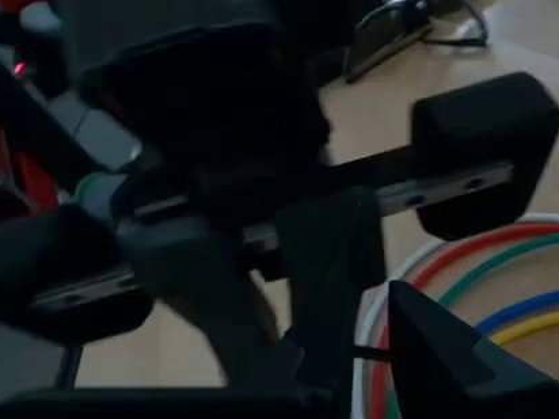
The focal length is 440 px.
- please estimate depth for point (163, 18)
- 9.9 cm
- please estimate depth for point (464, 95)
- 13.3 cm
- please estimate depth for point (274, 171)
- 14.4 cm
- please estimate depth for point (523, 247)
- 20.8 cm
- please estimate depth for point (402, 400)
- 8.5 cm
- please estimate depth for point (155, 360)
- 30.1 cm
